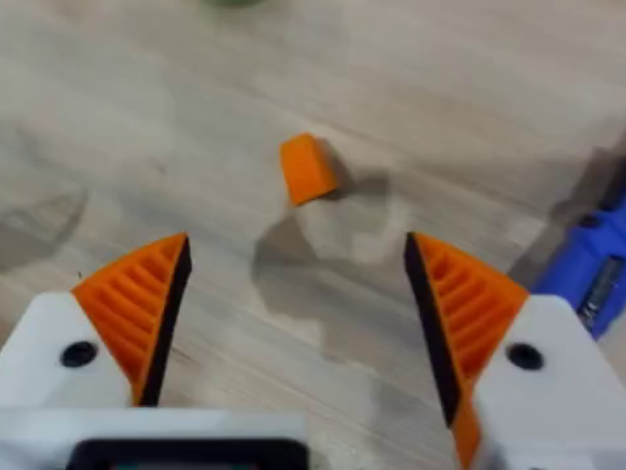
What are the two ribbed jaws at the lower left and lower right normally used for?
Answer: They are normally used for grasping and holding objects.
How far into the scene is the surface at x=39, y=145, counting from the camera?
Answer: 36.9 centimetres
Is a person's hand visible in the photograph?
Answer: No, none is visible.
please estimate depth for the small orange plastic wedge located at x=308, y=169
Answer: 29.7 centimetres
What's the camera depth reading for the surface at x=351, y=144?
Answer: 34.1 centimetres
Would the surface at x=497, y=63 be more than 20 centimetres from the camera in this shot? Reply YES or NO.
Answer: YES
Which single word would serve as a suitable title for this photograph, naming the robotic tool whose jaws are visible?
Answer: Gripper
